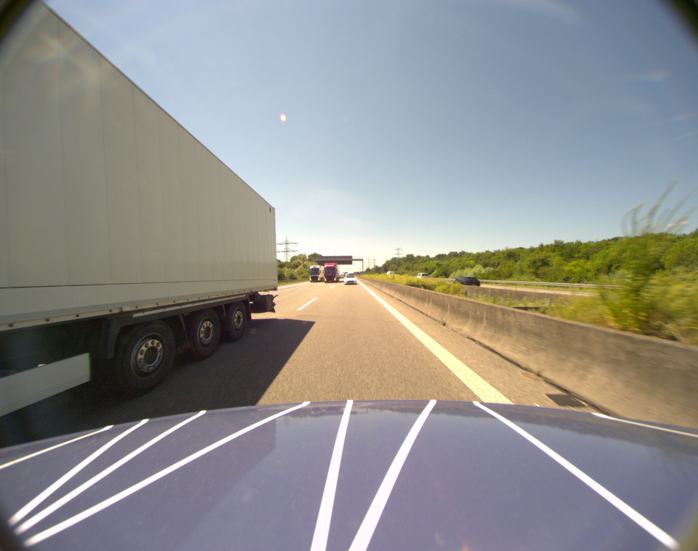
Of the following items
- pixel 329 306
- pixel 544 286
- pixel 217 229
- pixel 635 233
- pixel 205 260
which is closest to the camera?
pixel 635 233

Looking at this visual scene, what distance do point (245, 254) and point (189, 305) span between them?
252cm

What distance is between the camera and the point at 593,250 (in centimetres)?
6029

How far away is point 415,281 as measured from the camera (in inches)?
688

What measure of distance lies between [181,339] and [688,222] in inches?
247

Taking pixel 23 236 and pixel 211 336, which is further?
pixel 211 336

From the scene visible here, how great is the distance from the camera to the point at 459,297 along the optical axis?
12.8 metres

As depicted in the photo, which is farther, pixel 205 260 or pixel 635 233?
pixel 205 260

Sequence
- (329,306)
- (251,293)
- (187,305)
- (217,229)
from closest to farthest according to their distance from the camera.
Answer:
1. (187,305)
2. (217,229)
3. (251,293)
4. (329,306)

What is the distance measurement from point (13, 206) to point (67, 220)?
1.22ft

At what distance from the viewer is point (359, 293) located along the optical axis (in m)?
19.9

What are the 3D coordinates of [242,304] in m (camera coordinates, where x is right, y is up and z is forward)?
(-2.69, -0.66, 6.11)

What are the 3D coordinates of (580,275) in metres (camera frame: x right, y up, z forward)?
(27.54, 0.34, 29.31)

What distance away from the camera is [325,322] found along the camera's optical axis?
8439 mm

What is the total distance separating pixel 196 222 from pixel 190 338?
202 cm

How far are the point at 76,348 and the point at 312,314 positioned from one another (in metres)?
7.81

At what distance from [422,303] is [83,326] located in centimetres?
880

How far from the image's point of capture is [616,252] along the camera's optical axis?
4594 centimetres

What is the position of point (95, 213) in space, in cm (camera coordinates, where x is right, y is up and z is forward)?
(-274, 69, 263)

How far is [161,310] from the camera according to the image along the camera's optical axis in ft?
11.5

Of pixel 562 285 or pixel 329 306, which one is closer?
pixel 329 306

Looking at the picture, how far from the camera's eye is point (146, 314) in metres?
3.23

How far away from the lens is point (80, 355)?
2764 millimetres
